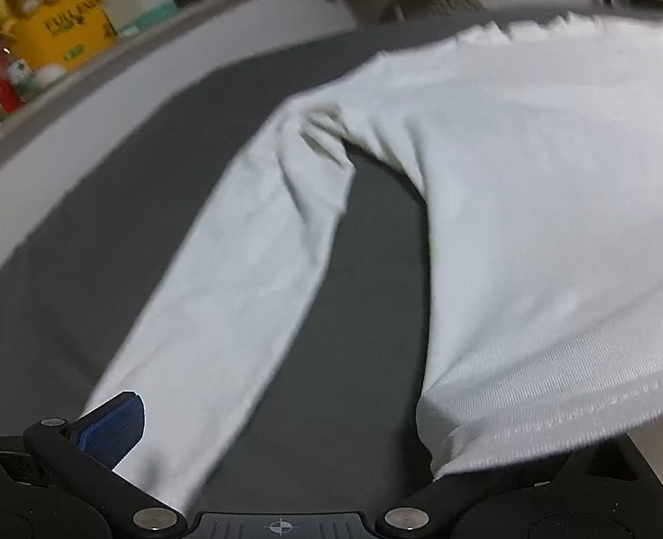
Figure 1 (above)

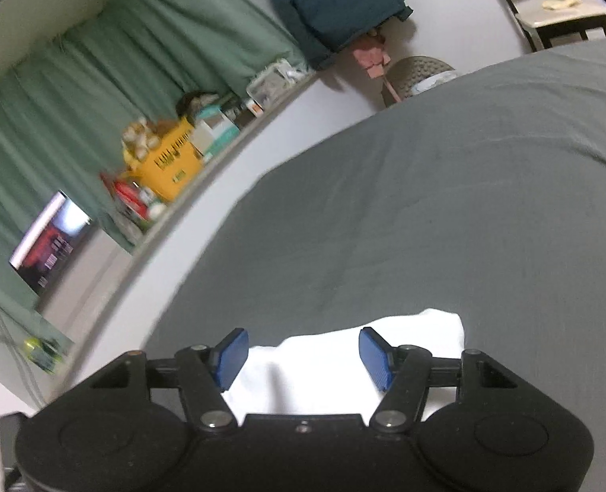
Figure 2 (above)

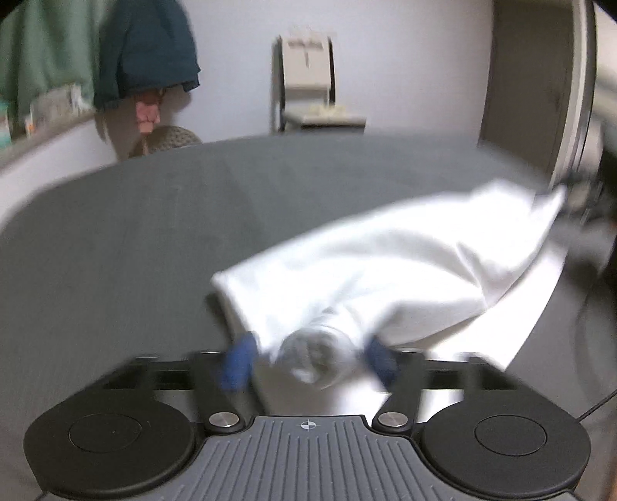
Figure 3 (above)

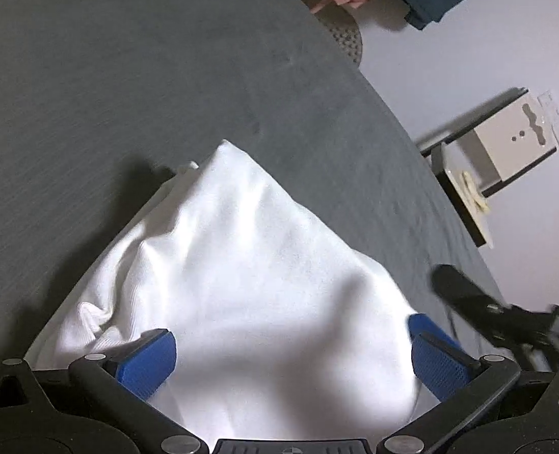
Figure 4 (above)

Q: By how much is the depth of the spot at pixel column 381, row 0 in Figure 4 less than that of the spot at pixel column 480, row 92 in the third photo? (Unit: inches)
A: 20.6 inches
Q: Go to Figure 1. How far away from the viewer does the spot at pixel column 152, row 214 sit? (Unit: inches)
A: 15.5 inches
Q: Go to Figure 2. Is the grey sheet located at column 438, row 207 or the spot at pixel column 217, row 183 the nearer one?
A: the grey sheet located at column 438, row 207
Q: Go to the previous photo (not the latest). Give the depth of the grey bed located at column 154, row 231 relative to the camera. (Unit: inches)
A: 13.7 inches
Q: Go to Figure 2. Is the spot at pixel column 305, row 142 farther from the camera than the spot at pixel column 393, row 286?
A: yes
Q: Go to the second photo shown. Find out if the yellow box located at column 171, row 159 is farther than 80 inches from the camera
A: no
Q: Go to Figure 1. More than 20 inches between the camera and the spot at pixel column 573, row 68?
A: no
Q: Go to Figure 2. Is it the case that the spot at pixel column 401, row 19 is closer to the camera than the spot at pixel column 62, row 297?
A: no
